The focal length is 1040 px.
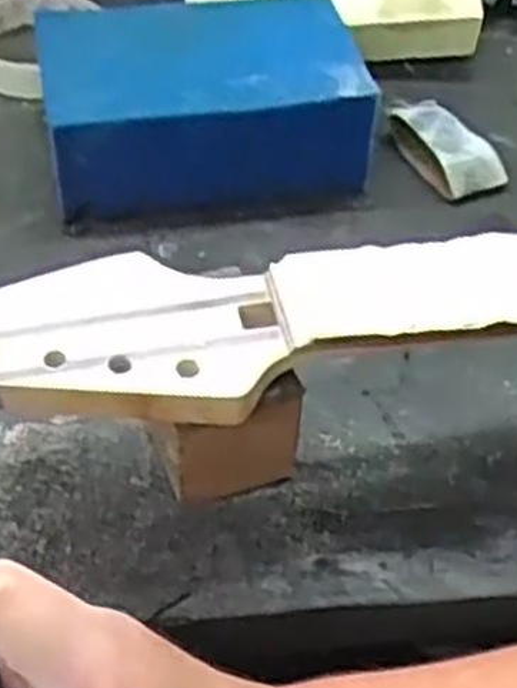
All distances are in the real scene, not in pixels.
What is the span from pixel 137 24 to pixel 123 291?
8.94 inches

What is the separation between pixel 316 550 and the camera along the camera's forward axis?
15.71 inches

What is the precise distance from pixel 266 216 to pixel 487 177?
11.9 cm

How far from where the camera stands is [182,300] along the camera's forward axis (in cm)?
39.0

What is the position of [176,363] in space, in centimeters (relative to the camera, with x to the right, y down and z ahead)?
(-2.9, 0.7, 36.8)

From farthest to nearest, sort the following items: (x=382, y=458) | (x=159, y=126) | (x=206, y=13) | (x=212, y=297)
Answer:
(x=206, y=13), (x=159, y=126), (x=382, y=458), (x=212, y=297)

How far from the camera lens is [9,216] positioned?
0.534 meters

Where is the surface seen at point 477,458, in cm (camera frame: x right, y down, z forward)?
(9.2, 4.8, 43.3)

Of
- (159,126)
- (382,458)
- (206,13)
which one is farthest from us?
(206,13)

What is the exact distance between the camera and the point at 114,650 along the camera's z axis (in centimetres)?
28.0

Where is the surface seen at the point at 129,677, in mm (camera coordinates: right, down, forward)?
(-36, 92, 278)

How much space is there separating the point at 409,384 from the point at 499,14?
0.323m

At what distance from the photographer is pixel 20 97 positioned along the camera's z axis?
60.7 cm

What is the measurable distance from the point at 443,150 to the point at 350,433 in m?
0.187

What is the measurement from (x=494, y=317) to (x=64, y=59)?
0.898 ft

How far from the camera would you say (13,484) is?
414 millimetres

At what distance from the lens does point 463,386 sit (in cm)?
46.3

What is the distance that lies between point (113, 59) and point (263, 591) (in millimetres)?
282

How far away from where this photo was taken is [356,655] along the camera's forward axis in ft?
1.374

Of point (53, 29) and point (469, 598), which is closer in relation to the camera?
point (469, 598)

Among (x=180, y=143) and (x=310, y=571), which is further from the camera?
(x=180, y=143)

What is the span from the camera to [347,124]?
530 millimetres

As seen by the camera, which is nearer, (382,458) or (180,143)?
(382,458)
